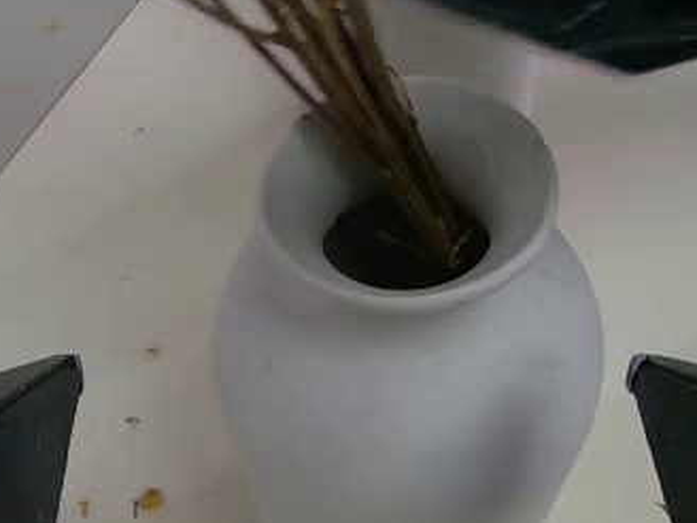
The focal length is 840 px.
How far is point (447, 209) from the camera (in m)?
0.13
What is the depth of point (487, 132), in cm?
12.7
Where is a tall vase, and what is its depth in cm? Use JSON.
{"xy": [411, 426], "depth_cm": 12.7}
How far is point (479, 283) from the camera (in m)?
0.11
